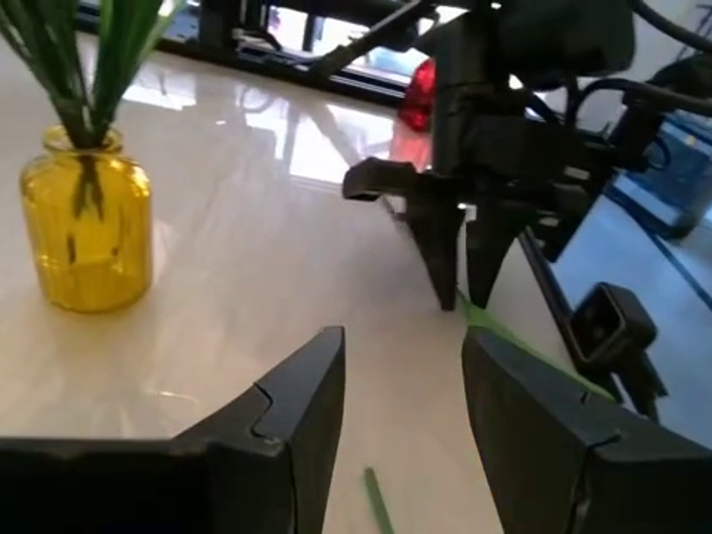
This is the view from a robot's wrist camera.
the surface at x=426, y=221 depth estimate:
34 centimeters
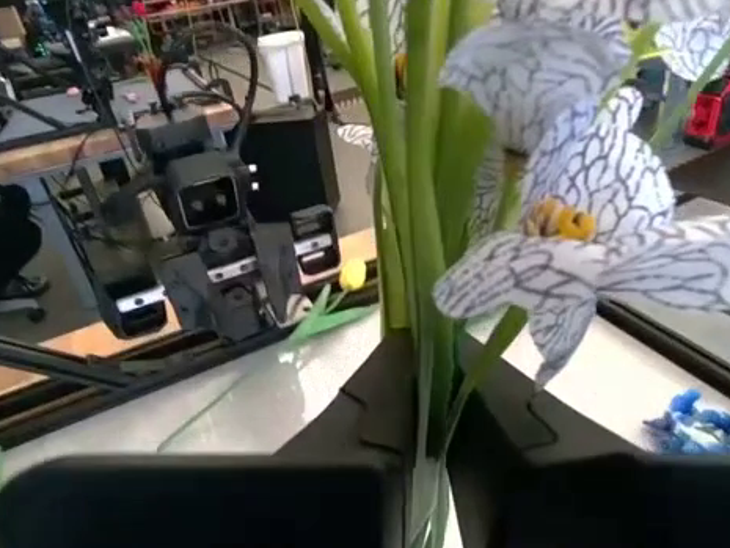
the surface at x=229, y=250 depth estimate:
41 centimeters
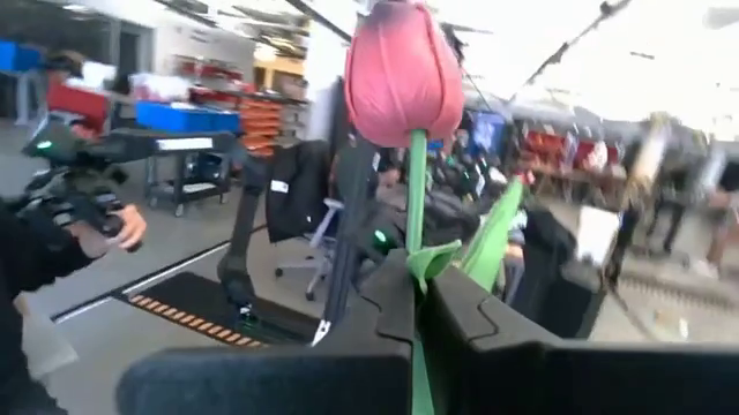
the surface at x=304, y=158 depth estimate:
246 centimeters
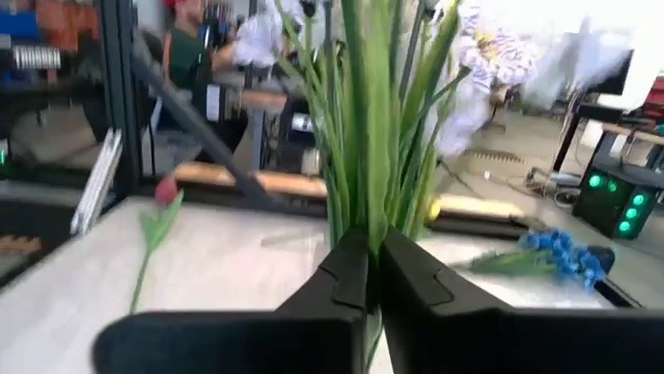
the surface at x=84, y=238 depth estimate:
42 centimeters
